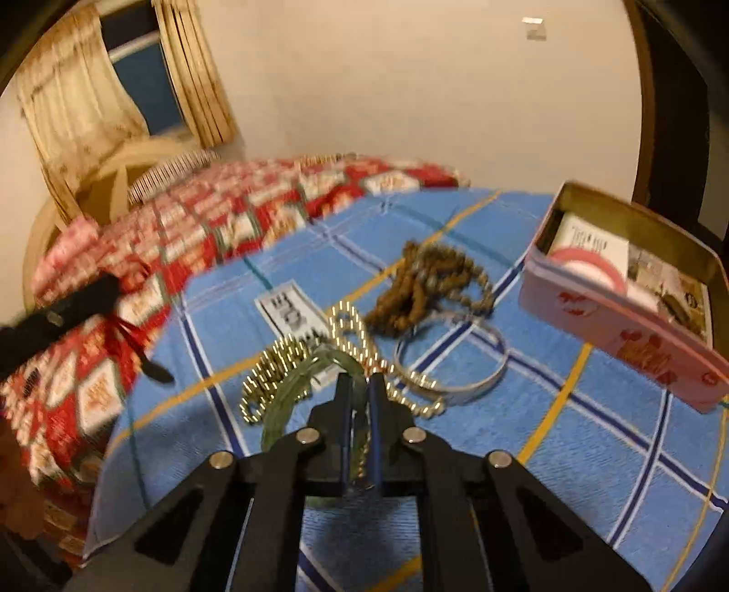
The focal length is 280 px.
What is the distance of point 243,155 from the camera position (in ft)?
6.08

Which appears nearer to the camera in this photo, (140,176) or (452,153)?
(452,153)

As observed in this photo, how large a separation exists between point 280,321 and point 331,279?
5.3 centimetres

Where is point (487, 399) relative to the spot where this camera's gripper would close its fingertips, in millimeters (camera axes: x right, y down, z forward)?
(68, 9, 1)

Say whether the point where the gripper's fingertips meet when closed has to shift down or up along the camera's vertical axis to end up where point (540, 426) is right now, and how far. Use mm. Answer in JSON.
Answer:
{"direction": "down", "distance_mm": 22}

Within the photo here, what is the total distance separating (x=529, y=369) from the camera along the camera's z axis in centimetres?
13.5

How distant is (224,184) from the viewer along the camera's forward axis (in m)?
0.71

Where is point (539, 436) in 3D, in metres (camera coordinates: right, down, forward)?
(0.091, 0.062, 0.107)

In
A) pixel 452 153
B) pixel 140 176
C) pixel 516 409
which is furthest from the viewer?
pixel 140 176

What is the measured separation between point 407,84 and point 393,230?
4.305 feet

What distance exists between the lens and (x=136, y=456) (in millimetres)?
125

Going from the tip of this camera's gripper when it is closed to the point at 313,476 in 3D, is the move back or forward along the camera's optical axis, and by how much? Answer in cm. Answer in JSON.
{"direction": "back", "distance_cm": 6.5}

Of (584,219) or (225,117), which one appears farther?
(225,117)

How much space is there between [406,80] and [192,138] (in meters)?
1.48

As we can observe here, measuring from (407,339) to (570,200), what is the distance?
22.2cm

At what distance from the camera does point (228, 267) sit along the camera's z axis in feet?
0.80

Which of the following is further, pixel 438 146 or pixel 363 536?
pixel 438 146

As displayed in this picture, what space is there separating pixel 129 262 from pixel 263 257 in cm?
43.7

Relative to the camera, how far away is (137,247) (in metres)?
0.52

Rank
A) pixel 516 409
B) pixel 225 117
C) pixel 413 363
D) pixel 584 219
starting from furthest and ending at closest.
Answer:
pixel 225 117
pixel 584 219
pixel 413 363
pixel 516 409

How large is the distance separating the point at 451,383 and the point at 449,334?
35mm

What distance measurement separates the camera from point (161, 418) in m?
0.14

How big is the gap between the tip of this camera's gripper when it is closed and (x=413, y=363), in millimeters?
44

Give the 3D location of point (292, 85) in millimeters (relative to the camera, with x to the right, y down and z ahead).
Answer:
(-447, -1592, 1452)

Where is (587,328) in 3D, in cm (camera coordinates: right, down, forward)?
(14.3, 1.0, 12.9)

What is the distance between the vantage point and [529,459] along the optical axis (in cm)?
10.1

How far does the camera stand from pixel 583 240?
189 millimetres
